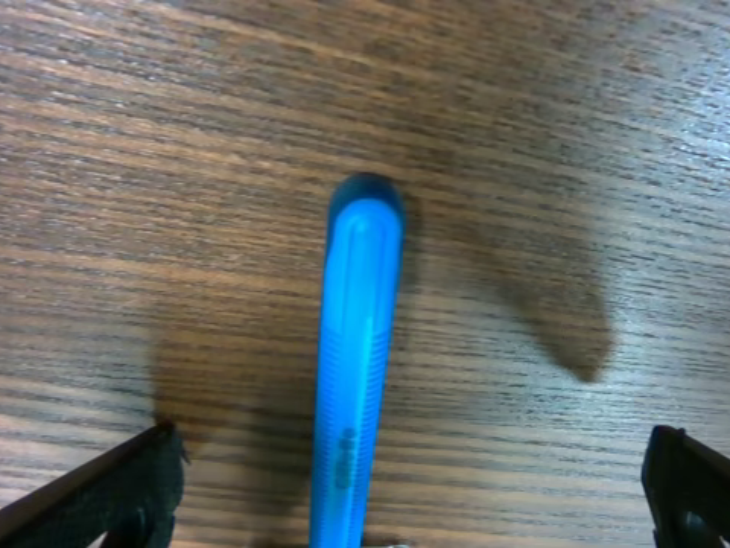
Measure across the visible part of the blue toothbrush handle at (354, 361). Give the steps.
Actual size: about 1.0 cm
Endpoints: (319, 358), (385, 364)
Apparent size = sqrt((385 - 319)^2 + (364 - 358)^2) = 66 px
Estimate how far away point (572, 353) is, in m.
0.095
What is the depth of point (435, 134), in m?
0.067
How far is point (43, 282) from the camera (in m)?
0.073
